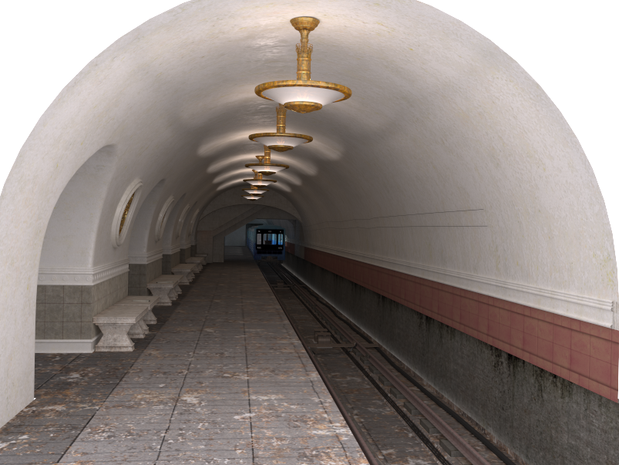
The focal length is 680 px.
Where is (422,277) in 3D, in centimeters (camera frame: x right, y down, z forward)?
(213, 85, 1288)

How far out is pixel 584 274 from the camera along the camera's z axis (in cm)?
684

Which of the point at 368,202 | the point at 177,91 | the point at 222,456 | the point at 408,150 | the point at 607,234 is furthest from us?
the point at 368,202

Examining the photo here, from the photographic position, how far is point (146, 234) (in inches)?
627

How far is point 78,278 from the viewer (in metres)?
9.95

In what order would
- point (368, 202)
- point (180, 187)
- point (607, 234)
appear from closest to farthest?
point (607, 234) → point (368, 202) → point (180, 187)

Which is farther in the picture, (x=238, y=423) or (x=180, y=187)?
(x=180, y=187)

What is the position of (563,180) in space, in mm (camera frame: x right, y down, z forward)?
(2564, -521, 6820)

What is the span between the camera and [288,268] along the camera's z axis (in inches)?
1872

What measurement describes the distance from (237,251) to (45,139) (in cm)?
4814

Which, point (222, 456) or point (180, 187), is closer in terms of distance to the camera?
point (222, 456)

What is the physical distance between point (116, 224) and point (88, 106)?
467 centimetres

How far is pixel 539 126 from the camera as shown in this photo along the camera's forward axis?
22.0 feet

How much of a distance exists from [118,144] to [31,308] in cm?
257

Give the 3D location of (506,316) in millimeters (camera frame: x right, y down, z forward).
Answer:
(2587, 1101, 8886)

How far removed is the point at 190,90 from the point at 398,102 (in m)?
2.80

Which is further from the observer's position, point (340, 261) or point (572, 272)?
point (340, 261)

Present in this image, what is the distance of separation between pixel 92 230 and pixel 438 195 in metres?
5.37

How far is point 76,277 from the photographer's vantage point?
9947mm

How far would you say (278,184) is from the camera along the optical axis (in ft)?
98.9

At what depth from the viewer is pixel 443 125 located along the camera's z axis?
8885 millimetres

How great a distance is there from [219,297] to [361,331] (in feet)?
13.7

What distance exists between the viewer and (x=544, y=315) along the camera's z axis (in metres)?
7.79
